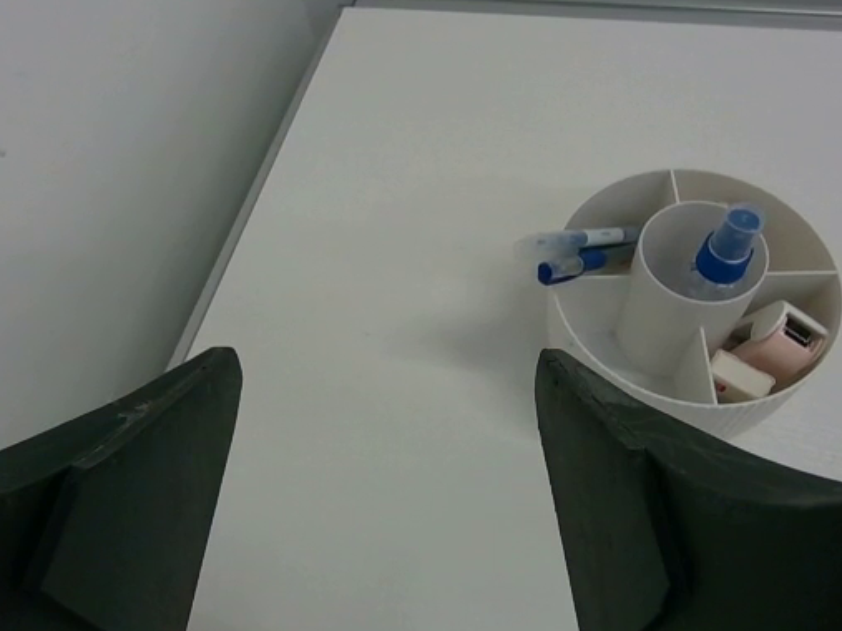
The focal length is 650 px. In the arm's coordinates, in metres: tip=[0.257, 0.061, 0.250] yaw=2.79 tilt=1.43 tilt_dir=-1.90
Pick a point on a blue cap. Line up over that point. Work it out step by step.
Blue cap: pixel (724, 256)
Going straight down, the gripper lands at: (466, 552)
Error right in the picture: about 0.134 m
Error up in the picture: about 0.106 m
Picture right, in the arm's axes = (cos(yaw), sin(yaw)) = (cos(2.79), sin(2.79)) = (-0.939, 0.344)
Picture up, in the arm's axes = (-sin(yaw), cos(yaw)) = (-0.344, -0.939)
Move = error right * picture right + error up * picture up = 0.134 * (-0.939, 0.344) + 0.106 * (-0.344, -0.939) = (-0.162, -0.053) m
Target = tip + move = (0.257, 0.061) + (-0.162, -0.053) = (0.095, 0.008) m
Length of the move = sqrt((-0.162)^2 + (-0.053)^2) = 0.170 m
Lined up before moving (within 0.02 m)? 0.170 >= 0.02, so no
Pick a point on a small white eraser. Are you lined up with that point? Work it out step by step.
Small white eraser: pixel (739, 381)
Going straight down, the gripper lands at: (466, 552)
Error right in the picture: about 0.145 m
Error up in the picture: about 0.064 m
Picture right, in the arm's axes = (cos(yaw), sin(yaw)) = (cos(2.79), sin(2.79)) = (-0.939, 0.344)
Picture up, in the arm's axes = (-sin(yaw), cos(yaw)) = (-0.344, -0.939)
Move = error right * picture right + error up * picture up = 0.145 * (-0.939, 0.344) + 0.064 * (-0.344, -0.939) = (-0.158, -0.010) m
Target = tip + move = (0.257, 0.061) + (-0.158, -0.010) = (0.099, 0.051) m
Length of the move = sqrt((-0.158)^2 + (-0.010)^2) = 0.158 m
Lined up (within 0.02 m)? 0.158 >= 0.02, so no
